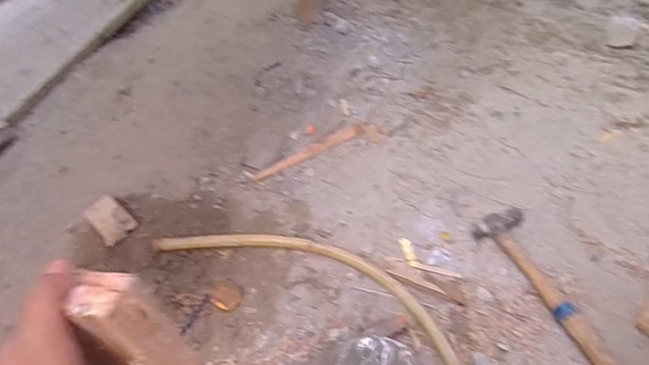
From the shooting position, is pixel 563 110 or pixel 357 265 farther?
pixel 563 110

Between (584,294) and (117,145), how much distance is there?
927 millimetres

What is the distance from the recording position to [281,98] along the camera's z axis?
3.459 ft

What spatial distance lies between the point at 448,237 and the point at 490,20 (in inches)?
28.09

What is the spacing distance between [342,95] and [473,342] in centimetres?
59.4

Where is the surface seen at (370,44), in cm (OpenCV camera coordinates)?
(11.7, -34.8, 117.4)

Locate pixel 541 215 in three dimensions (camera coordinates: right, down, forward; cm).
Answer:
(39.6, 6.0, 84.7)

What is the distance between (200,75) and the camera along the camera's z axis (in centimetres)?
109.9

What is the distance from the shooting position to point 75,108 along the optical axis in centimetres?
102.4

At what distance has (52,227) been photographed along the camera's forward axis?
2.775 feet

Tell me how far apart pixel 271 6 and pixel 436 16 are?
1.486 ft

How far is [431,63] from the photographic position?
1.132m

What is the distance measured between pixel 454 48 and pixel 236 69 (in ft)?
1.791

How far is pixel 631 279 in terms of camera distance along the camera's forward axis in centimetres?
76.8

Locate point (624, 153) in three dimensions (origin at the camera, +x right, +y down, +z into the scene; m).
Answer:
(0.609, -0.059, 0.943)

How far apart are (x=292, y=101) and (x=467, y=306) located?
57.4 centimetres

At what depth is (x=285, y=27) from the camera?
1.213 meters

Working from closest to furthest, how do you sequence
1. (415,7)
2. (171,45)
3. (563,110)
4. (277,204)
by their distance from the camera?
(277,204) → (563,110) → (171,45) → (415,7)

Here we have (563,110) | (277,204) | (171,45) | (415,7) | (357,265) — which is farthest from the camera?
(415,7)

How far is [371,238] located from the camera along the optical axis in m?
0.829

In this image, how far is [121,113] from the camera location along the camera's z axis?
1.030m

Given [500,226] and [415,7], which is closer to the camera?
[500,226]
